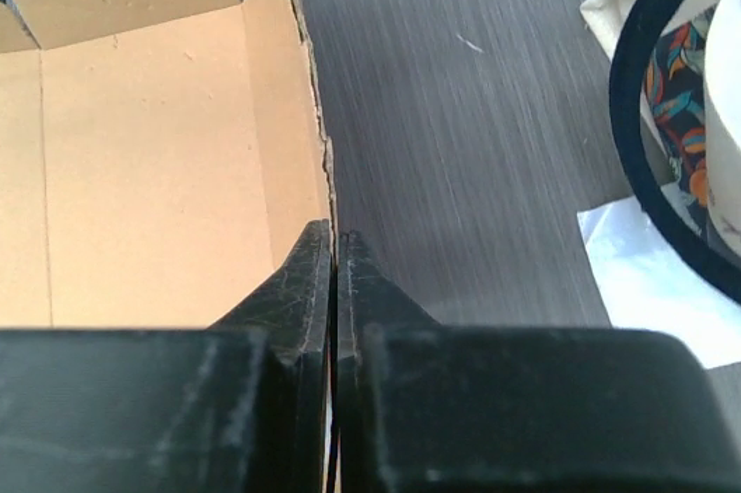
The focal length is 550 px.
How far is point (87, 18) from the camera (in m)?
0.424
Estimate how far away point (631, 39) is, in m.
0.234
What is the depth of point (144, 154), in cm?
41.8
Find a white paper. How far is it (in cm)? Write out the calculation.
Position in the image: (660, 269)
Edge pixels: (577, 217), (728, 364)
Size in pixels = √((728 − 577)² + (364 − 217)²) = 211 px
Physical size ≈ 13.5 cm
Depth = focal length × physical size / size in pixels = 550 × 13.5 / 211 = 35.2 cm
